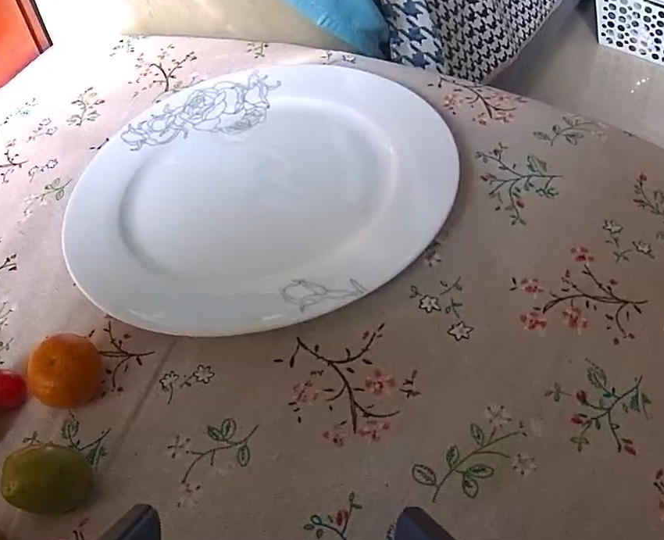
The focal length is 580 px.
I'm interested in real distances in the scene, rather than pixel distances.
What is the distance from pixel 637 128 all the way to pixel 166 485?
0.981 meters

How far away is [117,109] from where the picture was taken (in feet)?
1.263

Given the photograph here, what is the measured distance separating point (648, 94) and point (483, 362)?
100.6 centimetres

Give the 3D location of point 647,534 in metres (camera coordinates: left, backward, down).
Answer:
(-0.114, -0.168, 0.086)

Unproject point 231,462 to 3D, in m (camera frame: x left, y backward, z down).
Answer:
(0.037, -0.206, 0.071)

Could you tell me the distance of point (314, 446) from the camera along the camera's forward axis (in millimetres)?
207

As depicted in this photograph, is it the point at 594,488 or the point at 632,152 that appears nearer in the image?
the point at 594,488

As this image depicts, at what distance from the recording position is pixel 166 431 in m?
0.217

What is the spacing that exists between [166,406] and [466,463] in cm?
12.1

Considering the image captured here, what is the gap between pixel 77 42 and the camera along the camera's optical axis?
47.8 cm

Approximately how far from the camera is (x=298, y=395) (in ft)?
0.732

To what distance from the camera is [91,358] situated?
22.5 centimetres

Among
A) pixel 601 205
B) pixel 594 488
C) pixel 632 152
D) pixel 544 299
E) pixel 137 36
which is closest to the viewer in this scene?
pixel 594 488

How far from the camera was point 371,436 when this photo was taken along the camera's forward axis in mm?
208

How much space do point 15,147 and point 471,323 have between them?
0.345 m

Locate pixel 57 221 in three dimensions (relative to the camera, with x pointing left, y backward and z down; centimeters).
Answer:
(16.0, -31.7, -3.4)

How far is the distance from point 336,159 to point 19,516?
23.0cm

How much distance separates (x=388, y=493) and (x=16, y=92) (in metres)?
0.458

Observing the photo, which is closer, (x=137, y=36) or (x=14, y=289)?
(x=14, y=289)

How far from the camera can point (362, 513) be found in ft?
0.615

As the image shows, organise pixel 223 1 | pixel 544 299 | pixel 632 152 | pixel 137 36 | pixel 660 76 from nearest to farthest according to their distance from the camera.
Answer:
pixel 544 299 → pixel 632 152 → pixel 223 1 → pixel 137 36 → pixel 660 76

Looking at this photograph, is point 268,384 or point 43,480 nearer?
point 43,480

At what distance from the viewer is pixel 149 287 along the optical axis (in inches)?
10.07
